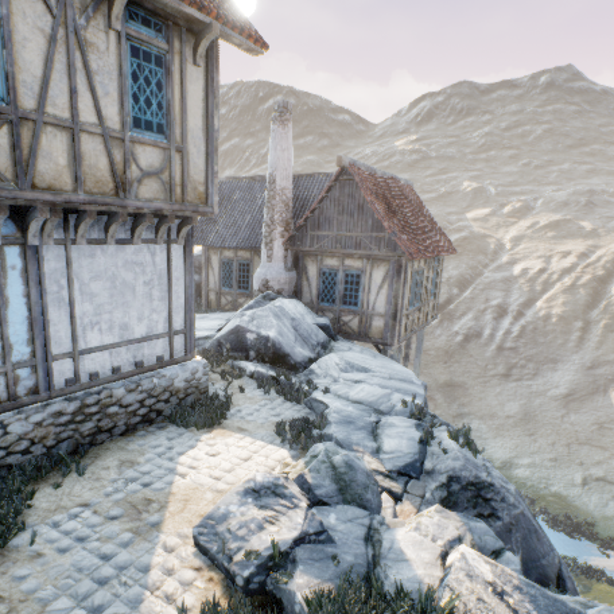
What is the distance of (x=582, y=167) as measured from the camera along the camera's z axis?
7931 centimetres

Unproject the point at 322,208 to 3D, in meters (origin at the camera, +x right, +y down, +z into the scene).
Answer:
(0.46, -3.40, 15.35)

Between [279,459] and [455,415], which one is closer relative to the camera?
[279,459]

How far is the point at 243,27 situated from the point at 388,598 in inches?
344

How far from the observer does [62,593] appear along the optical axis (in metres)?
4.08

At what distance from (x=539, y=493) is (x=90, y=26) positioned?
27153 mm

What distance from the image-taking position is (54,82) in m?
5.51

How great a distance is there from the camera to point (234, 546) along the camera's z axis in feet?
15.3

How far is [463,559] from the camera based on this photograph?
15.0ft

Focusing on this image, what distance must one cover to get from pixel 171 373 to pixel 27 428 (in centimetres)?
276

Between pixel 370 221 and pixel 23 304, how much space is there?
10987 millimetres

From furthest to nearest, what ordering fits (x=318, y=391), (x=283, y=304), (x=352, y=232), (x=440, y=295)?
1. (x=440, y=295)
2. (x=352, y=232)
3. (x=283, y=304)
4. (x=318, y=391)

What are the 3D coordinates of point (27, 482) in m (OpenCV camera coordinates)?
(-4.05, 2.55, 5.76)

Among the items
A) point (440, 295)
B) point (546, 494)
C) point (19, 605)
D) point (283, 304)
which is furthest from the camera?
point (440, 295)

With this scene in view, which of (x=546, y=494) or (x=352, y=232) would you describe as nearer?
(x=352, y=232)

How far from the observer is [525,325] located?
126ft

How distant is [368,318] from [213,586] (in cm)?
1159

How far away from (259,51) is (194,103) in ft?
5.70

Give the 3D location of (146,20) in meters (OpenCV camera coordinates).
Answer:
(-2.45, -4.28, 6.54)

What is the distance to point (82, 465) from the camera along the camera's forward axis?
21.0 ft

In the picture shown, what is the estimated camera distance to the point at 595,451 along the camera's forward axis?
26.7m

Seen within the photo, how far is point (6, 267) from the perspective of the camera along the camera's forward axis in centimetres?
573

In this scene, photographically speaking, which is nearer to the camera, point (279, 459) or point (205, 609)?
point (205, 609)
